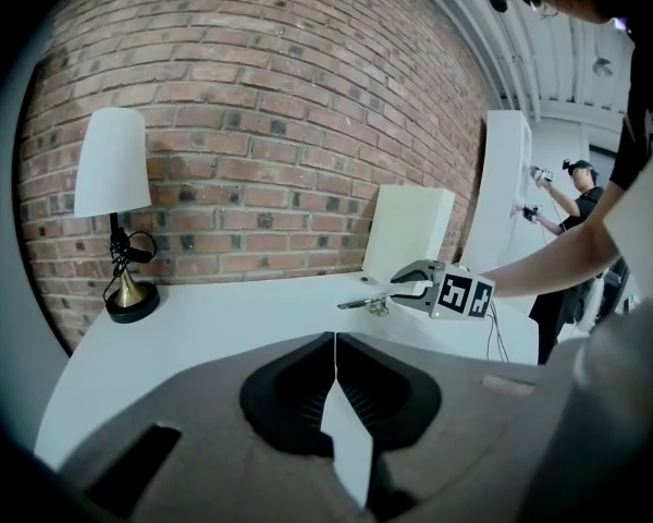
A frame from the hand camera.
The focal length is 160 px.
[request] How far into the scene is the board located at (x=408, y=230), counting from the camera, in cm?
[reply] approx. 42.1 cm
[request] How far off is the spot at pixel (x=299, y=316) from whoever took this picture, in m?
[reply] approx. 0.350 m
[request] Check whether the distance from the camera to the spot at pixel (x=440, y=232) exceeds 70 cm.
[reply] no
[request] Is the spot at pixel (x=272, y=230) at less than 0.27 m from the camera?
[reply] no
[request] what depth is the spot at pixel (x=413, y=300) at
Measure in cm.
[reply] approx. 30.8 cm
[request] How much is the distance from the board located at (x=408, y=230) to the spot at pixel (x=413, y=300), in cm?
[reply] approx. 20.8 cm
